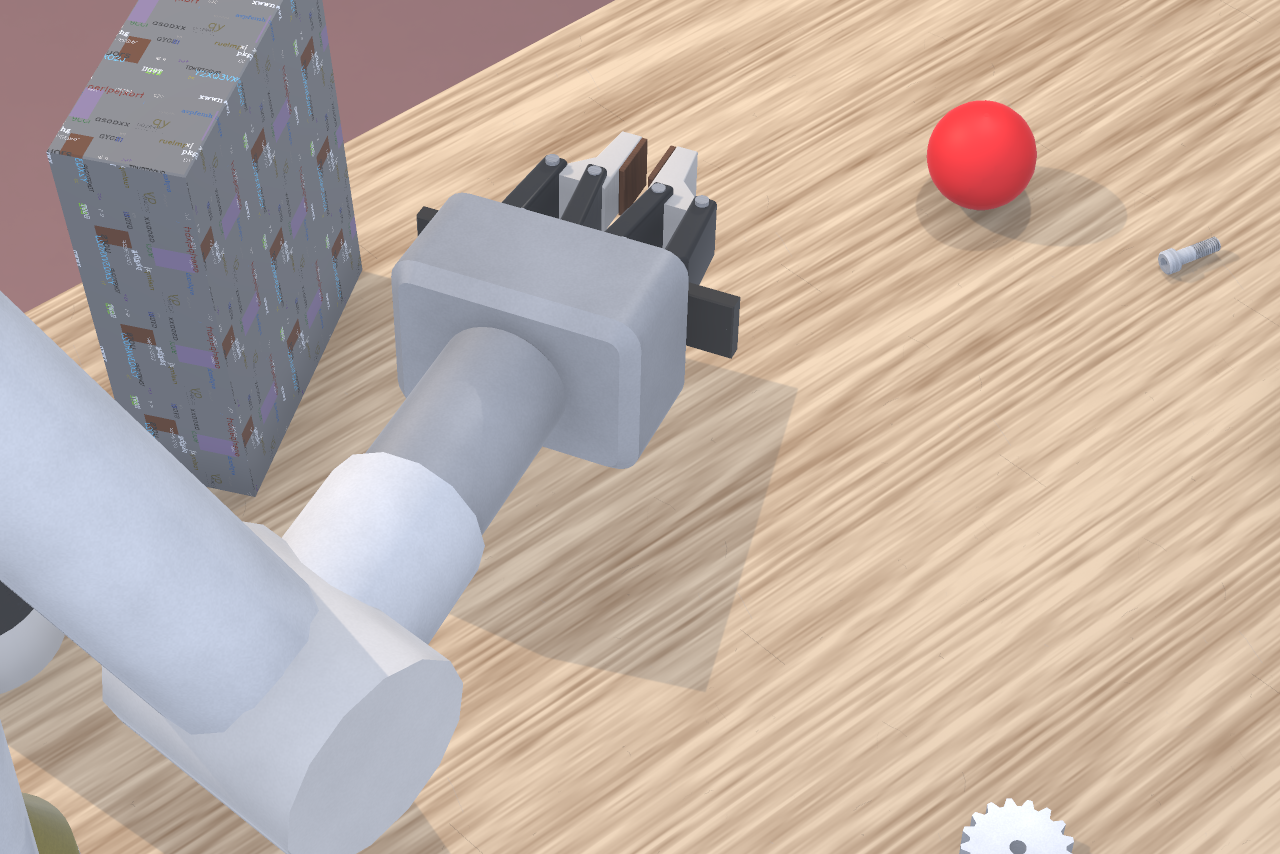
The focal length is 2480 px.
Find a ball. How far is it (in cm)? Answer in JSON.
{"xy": [981, 155], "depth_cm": 126.3}
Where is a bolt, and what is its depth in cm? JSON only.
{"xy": [1186, 255], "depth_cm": 126.9}
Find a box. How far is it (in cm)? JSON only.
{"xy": [212, 222], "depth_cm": 106.5}
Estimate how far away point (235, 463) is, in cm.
117.2
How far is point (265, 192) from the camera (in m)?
1.121
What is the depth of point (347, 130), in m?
2.532
